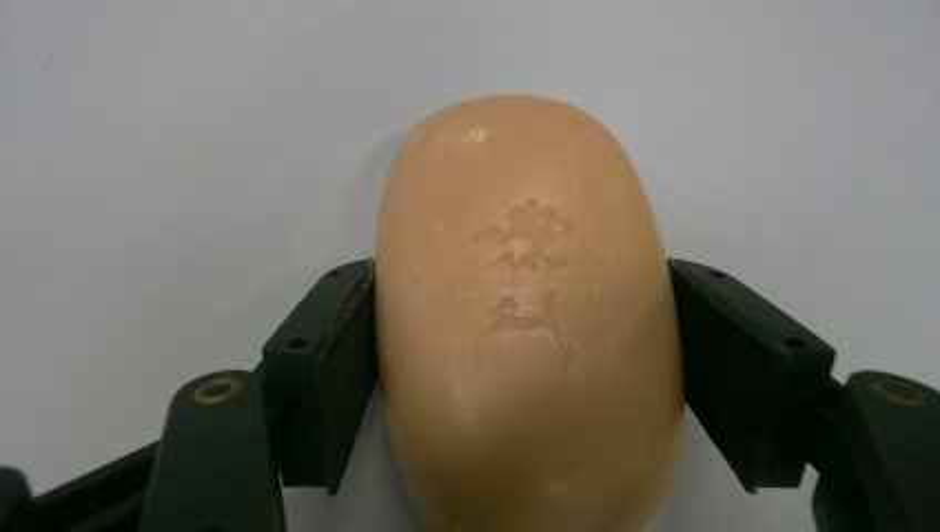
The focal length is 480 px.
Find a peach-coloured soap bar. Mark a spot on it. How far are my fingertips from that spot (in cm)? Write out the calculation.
Where the fingertips would meet: pixel (511, 298), depth ≈ 11.4 cm
Peach-coloured soap bar: pixel (530, 362), depth ≈ 7.4 cm
Forward = object depth − fingertip depth = 7.4 − 11.4 = -4.0 cm
Right of the fingertips ≈ 0.0 cm
Down from the fingertips ≈ 0.7 cm
Total distance = √(forward² + right² + down²) = √((-4.0)² + 0.0² + 0.7²) = 4.1 cm
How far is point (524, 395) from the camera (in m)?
0.073
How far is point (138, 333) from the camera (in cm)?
10.7
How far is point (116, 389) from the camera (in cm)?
10.3
